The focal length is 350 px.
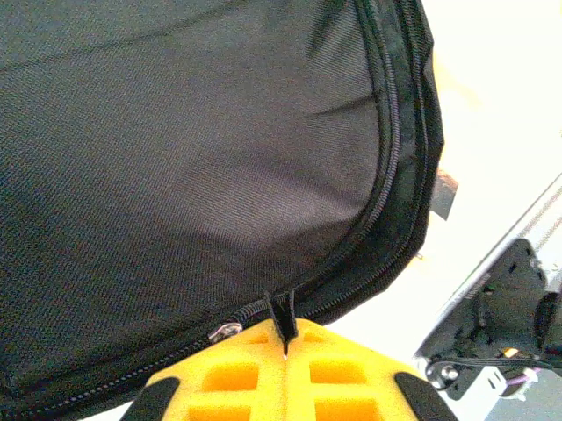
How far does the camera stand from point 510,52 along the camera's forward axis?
43.1 centimetres

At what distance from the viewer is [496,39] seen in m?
0.42

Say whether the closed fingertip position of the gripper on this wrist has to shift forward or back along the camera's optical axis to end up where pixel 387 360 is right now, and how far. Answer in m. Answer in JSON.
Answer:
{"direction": "back", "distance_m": 0.025}

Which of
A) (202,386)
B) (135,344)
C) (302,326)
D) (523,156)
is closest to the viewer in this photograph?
(202,386)

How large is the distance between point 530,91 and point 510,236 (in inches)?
7.74

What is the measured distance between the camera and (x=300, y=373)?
67 millimetres

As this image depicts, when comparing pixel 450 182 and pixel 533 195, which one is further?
pixel 533 195

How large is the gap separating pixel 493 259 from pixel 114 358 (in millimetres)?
386

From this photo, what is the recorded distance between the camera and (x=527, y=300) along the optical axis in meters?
0.32

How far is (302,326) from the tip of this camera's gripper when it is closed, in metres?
0.009

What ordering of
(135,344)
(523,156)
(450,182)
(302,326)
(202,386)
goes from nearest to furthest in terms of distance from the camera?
(202,386)
(302,326)
(135,344)
(450,182)
(523,156)

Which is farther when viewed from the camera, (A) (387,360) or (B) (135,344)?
(B) (135,344)

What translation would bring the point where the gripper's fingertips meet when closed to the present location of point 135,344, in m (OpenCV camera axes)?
(-0.080, 0.038, 0.090)

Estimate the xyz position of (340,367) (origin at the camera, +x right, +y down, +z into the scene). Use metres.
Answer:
(0.012, 0.034, 0.072)

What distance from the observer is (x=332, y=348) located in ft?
0.24

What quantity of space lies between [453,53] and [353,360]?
41.6 cm

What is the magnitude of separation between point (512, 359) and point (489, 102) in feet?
0.93

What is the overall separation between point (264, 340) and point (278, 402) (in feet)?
0.08

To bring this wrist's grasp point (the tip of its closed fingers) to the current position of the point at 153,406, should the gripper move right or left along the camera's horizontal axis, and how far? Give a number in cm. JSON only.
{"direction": "left", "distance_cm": 2.3}

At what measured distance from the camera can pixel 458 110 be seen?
1.238 feet

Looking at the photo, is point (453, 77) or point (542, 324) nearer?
point (542, 324)

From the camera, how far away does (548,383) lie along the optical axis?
1.371ft

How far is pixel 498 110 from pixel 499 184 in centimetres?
9.0

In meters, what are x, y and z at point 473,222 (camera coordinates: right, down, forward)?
(0.210, 0.015, 0.376)

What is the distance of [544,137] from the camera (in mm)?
447

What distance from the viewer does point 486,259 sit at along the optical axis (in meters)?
0.38

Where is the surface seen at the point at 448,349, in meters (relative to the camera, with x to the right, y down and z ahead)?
(0.166, 0.141, 0.343)
